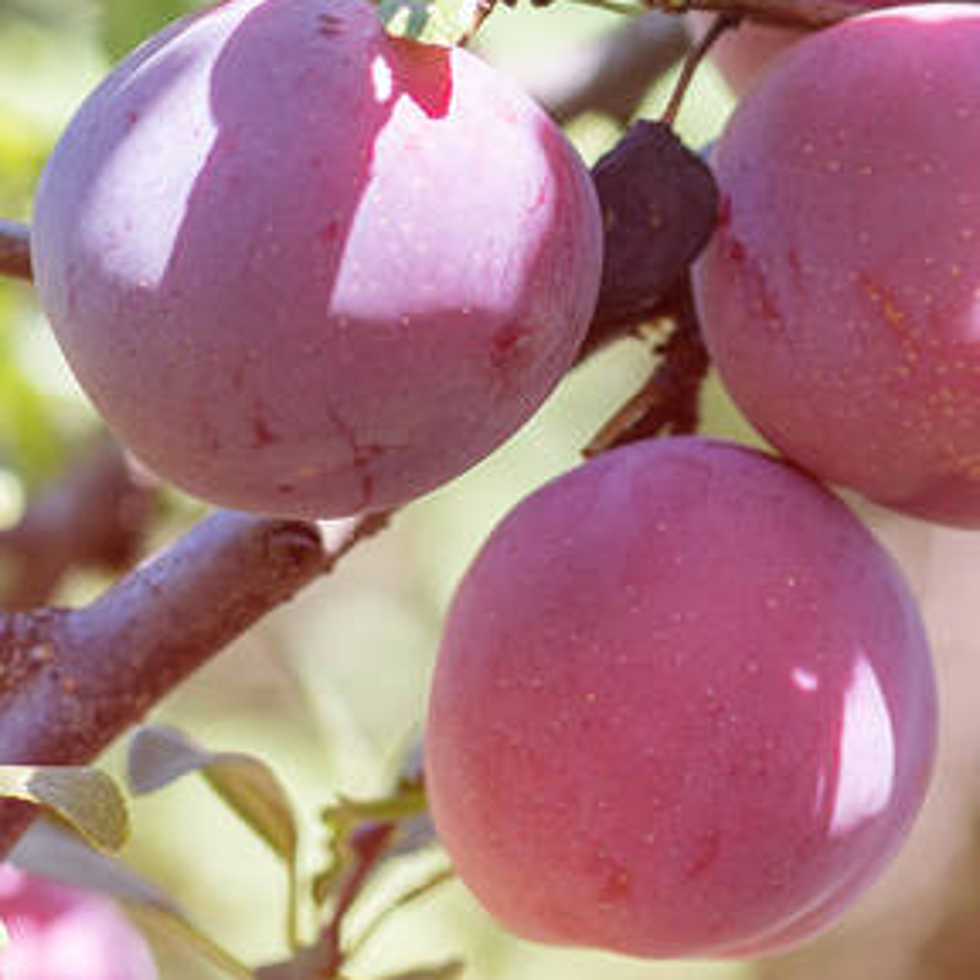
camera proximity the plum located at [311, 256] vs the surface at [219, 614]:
the plum located at [311, 256]
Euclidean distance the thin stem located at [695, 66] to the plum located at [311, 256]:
2.6 inches
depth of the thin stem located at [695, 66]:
12.1 inches
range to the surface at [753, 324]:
11.8 inches
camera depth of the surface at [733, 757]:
11.6 inches
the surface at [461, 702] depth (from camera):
12.0 inches
